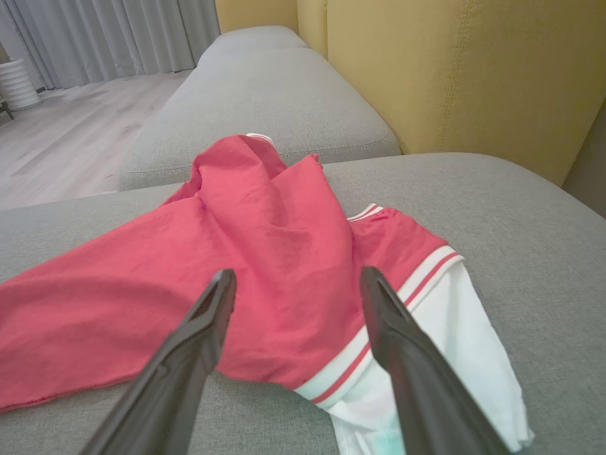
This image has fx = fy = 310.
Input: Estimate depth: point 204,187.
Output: roughly 30.2 cm
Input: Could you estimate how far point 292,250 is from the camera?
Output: roughly 23.0 cm
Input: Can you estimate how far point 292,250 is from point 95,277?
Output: roughly 14.9 cm
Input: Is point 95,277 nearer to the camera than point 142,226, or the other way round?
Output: point 95,277
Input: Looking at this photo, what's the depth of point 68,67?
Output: roughly 316.5 cm
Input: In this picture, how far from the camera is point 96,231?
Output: roughly 31.8 cm
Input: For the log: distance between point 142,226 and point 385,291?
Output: roughly 25.7 cm
